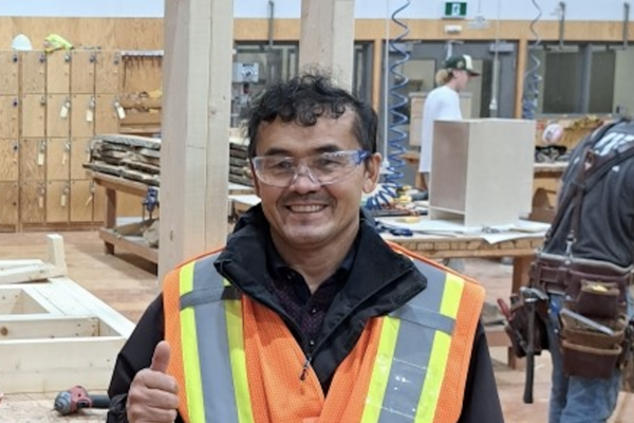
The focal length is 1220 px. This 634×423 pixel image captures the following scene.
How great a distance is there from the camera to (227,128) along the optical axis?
325cm

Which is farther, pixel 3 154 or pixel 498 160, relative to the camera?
pixel 3 154

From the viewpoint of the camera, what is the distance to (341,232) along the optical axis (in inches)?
83.8

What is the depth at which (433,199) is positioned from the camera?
6.38 m

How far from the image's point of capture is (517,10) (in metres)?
13.1

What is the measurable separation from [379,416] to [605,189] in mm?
2432

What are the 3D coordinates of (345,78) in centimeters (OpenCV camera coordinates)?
(7, -35, 317)

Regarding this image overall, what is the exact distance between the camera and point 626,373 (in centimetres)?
477

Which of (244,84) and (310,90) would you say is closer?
(310,90)

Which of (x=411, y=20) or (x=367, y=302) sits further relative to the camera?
(x=411, y=20)

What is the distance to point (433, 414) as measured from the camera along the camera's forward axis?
80.4 inches

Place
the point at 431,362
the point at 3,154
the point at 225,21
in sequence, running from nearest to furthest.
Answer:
the point at 431,362
the point at 225,21
the point at 3,154

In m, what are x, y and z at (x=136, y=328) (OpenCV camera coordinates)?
(-0.32, 0.21, 2.18)

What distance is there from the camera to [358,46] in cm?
1271

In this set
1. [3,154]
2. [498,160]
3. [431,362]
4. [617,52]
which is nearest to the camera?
[431,362]

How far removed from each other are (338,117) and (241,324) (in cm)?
39

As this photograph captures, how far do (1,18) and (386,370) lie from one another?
10.1 metres

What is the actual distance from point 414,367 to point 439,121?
4103 millimetres

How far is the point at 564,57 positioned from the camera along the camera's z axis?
13555 mm

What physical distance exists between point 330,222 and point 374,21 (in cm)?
1067

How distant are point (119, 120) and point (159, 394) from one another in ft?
31.9

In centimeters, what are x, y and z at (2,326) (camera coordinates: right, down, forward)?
(-97, 35, 376)

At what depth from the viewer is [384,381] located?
2047 mm
